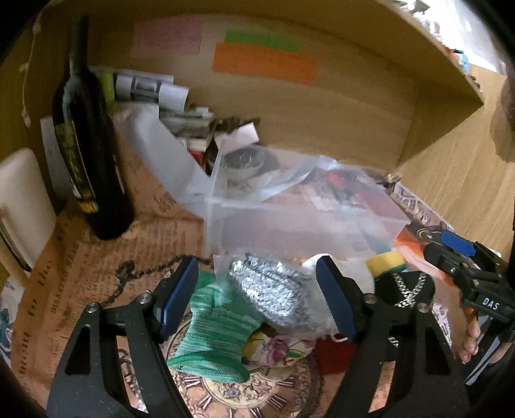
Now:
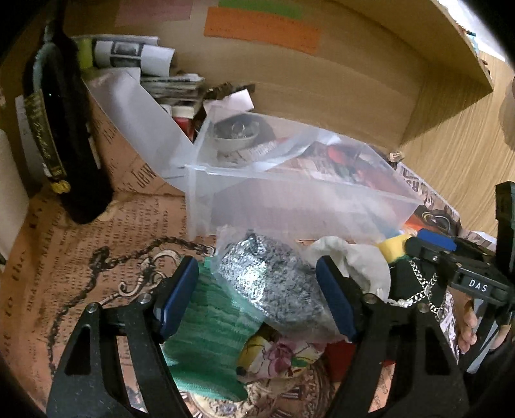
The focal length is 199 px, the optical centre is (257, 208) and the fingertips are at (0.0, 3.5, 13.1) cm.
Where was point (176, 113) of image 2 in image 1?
[191, 146]
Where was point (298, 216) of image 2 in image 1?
[298, 237]
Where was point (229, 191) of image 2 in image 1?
[238, 218]
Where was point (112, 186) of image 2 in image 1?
[135, 209]
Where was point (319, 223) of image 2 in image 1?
[315, 244]
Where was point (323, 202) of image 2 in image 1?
[320, 225]
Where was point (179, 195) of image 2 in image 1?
[195, 220]
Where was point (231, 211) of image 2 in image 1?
[239, 234]
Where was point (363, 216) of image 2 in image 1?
[357, 236]
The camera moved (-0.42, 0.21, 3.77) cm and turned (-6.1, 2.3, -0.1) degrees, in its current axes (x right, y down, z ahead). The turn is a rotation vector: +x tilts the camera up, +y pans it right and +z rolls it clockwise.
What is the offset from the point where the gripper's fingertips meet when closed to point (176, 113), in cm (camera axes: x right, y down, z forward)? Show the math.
Match in image 1: (191, 146)
Lens distortion: too large to triangulate
Estimated depth: about 22.8 cm
Right of the camera: about -10.8 cm
Down from the camera: about -12.6 cm
Offset = (right, down, depth) - fingertips = (-10.8, -12.6, 22.8) - (0.0, 3.5, 13.1) = (-10.8, -16.1, 9.7) cm
Between the fingers? no
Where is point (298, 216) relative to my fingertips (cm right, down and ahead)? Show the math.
Match in image 1: (298, 237)
Lens distortion: small
With the camera's turn undone = (298, 237) rotated by (6.1, -2.3, 0.1) degrees = (289, 216)
Disparity in x = 289 - 298 = -9 px, too small to triangulate
Estimated depth: about 16.8 cm
Right of the camera = (x - centre x) * depth / focal length = (298 - 257) * 16.8 / 199 = 3.5 cm
Down from the camera = (y - centre y) * depth / focal length = (216 - 208) * 16.8 / 199 = 0.7 cm
Offset = (right, down, depth) - fingertips = (3.5, 0.7, 16.8) - (0.0, 3.5, 13.1) = (3.5, -2.8, 3.7) cm
Between the fingers? no
